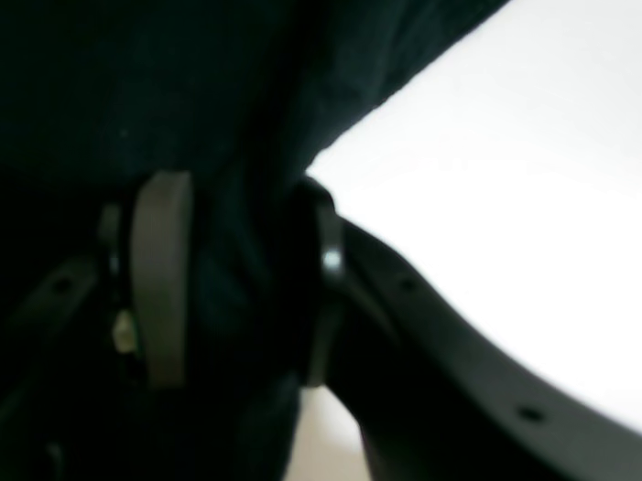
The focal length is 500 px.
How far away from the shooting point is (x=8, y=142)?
11.8cm

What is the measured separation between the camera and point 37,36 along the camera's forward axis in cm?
11.8

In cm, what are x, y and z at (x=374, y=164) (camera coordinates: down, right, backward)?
(-2.1, 1.3, -14.0)

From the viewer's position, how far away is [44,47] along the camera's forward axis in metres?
0.118

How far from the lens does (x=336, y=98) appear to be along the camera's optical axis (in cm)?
11.9

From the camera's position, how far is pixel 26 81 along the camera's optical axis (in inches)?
4.64

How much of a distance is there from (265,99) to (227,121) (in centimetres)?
1.1

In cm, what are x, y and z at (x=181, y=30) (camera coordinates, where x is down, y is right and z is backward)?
(-5.3, -3.5, -12.2)

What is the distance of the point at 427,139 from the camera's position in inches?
5.47

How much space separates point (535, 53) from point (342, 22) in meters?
0.052

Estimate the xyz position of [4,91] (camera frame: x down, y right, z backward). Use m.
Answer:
(-0.038, -0.081, -0.117)

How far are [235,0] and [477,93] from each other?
0.066 meters

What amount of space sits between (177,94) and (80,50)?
2.8 centimetres

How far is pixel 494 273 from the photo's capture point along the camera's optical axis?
140mm

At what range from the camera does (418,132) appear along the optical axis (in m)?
0.139

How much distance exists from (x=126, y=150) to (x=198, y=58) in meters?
0.029

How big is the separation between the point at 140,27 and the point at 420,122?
77 mm

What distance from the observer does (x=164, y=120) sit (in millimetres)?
122
